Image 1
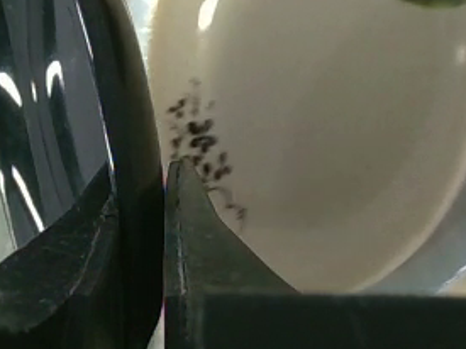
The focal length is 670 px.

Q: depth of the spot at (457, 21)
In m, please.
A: 0.158 m.
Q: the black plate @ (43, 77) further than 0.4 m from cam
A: No.
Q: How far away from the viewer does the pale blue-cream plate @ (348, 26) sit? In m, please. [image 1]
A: 0.181 m.
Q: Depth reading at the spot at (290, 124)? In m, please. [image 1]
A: 0.202 m.
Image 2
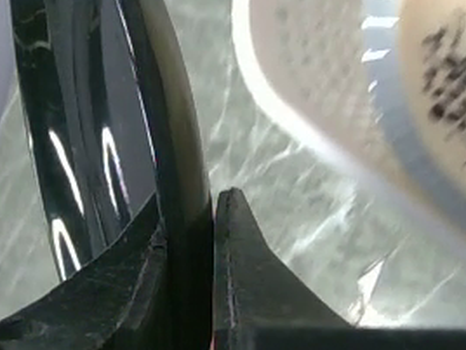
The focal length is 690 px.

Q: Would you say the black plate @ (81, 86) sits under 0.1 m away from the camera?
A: No.
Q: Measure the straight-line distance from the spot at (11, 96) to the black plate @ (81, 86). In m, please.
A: 0.551 m.
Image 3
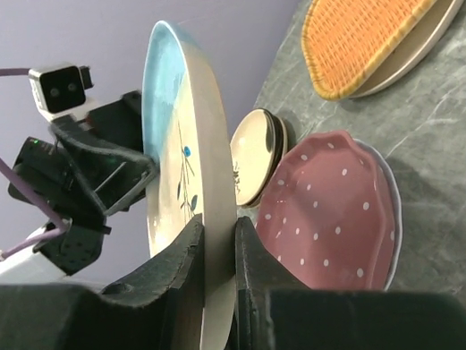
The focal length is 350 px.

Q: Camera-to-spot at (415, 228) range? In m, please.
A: 0.282 m.
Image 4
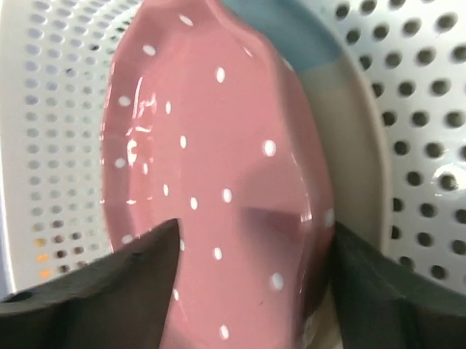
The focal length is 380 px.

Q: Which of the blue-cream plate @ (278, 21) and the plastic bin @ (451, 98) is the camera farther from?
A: The blue-cream plate.
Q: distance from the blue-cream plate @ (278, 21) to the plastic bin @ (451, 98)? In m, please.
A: 0.070 m.
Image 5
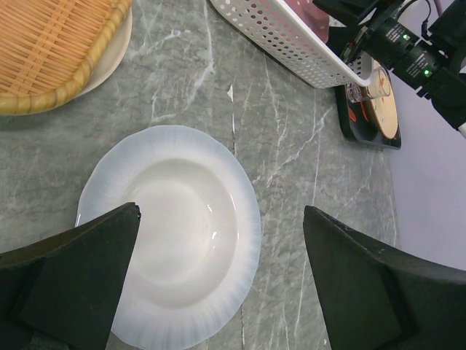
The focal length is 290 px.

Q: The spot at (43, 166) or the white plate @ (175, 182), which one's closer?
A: The spot at (43, 166).
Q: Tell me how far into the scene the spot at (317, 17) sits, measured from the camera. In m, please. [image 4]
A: 0.140 m.
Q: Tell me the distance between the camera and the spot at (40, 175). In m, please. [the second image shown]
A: 0.240 m.
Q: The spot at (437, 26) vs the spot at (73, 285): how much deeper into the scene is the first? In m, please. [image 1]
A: 0.084 m.
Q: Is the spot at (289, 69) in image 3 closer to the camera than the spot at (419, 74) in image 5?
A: No.
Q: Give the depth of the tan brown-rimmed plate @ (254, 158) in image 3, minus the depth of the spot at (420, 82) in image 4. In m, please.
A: 0.424 m.
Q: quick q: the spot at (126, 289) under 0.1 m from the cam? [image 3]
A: Yes.
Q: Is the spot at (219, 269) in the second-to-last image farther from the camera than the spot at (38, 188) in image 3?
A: No.
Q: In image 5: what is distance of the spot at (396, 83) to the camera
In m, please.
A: 0.811 m.
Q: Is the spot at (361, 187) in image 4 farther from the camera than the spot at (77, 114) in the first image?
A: No.
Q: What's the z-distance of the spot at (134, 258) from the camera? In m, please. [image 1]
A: 0.105 m.
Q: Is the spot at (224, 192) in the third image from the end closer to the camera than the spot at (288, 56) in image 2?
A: Yes.
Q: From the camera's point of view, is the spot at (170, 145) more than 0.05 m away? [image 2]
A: Yes.
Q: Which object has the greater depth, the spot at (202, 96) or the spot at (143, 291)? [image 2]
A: The spot at (202, 96).
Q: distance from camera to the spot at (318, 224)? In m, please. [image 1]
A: 0.196 m.
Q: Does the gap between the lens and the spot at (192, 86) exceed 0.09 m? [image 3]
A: Yes.
